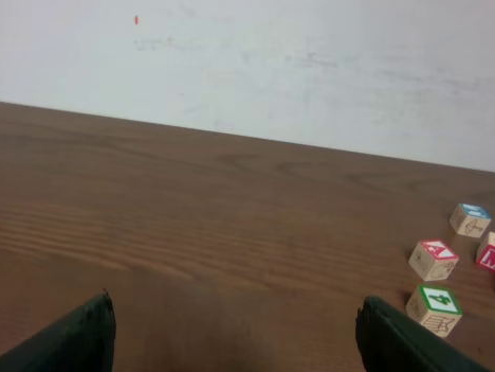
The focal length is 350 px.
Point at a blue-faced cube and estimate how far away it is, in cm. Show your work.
Location: (471, 217)
Opposite edges: (467, 236), (473, 204)
Span in pixels = √((473 - 467)² + (236 - 204)²) = 33 px
True span ≈ 4.0 cm
Depth = focal length × true span / span in pixels = 350 × 4.0 / 33 = 42.4 cm
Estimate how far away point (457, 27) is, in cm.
49.6
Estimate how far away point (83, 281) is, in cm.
30.5
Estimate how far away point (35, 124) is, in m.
0.557
